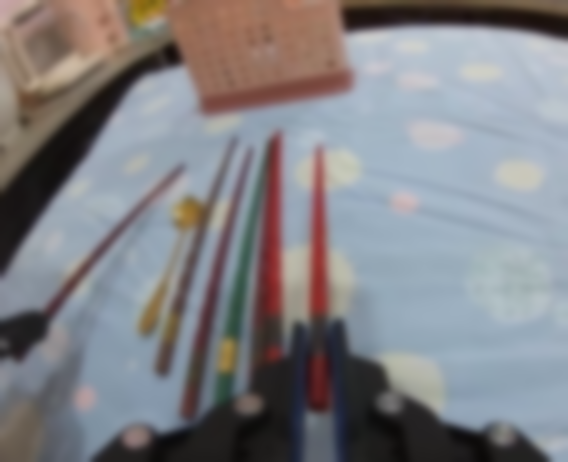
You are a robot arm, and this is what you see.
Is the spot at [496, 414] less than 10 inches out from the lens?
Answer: yes
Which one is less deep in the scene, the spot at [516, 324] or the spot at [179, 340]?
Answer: the spot at [516, 324]
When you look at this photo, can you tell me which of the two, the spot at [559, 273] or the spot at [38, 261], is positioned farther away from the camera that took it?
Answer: the spot at [38, 261]
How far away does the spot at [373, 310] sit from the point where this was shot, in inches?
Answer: 7.3 inches
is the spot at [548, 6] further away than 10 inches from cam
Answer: yes
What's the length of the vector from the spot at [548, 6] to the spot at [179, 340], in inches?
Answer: 33.3 inches
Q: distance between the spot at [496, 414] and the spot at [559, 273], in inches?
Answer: 3.7 inches
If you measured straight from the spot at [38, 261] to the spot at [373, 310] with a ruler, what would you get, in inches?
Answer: 13.2 inches
